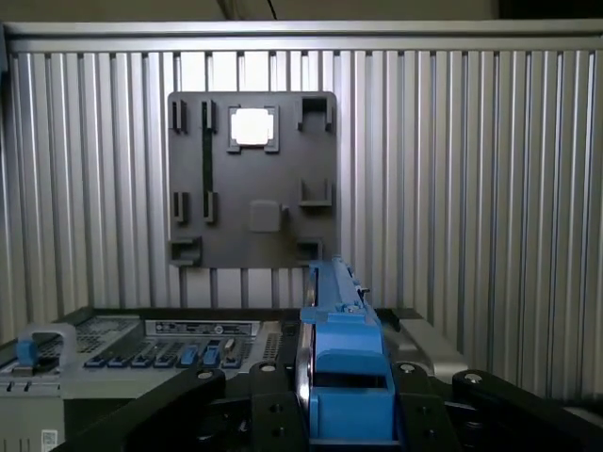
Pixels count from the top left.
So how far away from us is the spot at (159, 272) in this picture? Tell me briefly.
Estimated at 46.8 cm.
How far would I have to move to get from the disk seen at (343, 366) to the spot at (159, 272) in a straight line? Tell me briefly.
42.0 cm or so.
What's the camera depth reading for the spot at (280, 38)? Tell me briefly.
I'd say 45.5 cm.
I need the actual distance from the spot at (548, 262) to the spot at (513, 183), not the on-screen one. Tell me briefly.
11.4 cm
